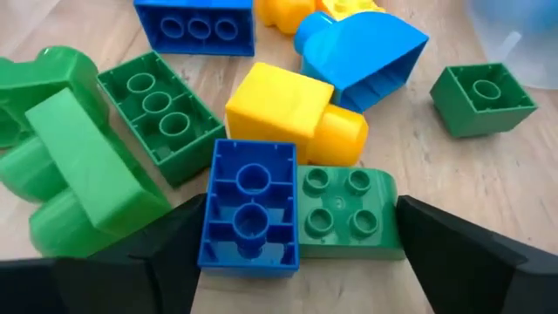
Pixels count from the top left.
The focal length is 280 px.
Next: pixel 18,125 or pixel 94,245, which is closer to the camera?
Pixel 94,245, it seems.
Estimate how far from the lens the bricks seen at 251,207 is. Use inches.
Looks like 3.4 inches.
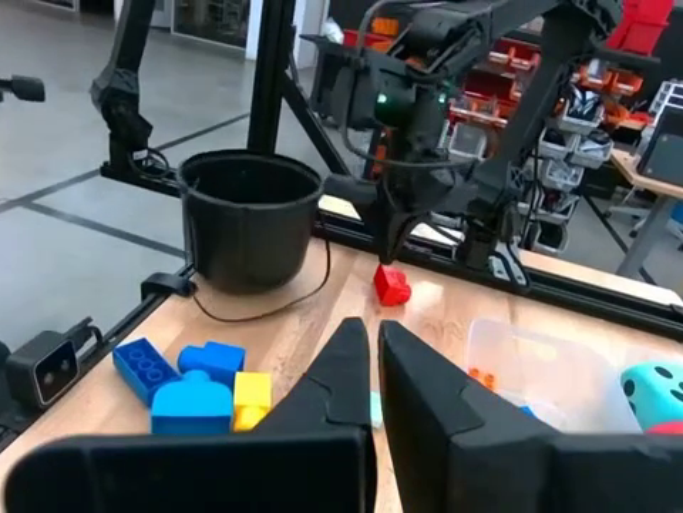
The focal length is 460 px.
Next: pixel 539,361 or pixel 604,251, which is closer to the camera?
Pixel 539,361, it seems.
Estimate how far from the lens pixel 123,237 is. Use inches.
Looks like 85.6 inches.
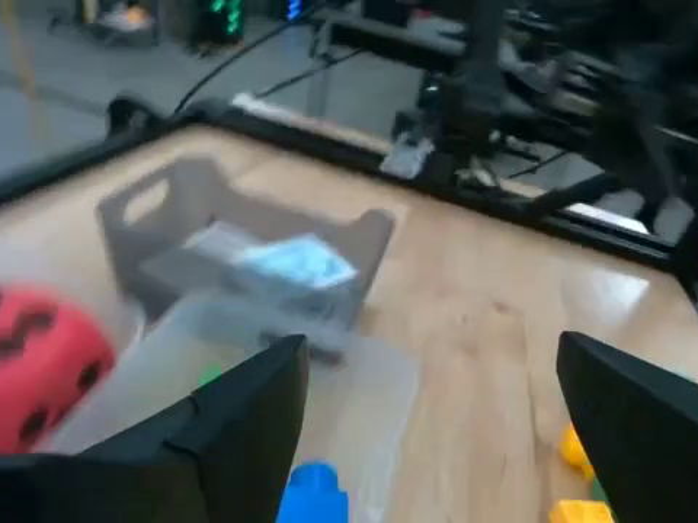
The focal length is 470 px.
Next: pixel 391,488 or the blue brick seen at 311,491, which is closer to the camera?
The blue brick seen at 311,491, it seems.
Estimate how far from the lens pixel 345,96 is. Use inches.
Looks like 136.2 inches.
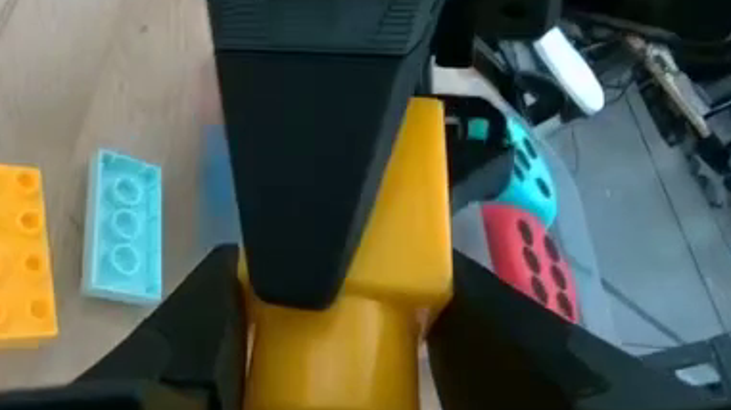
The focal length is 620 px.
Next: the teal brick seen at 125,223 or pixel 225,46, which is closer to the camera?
Pixel 225,46, it seems.
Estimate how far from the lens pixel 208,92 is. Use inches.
Looks like 13.3 inches.
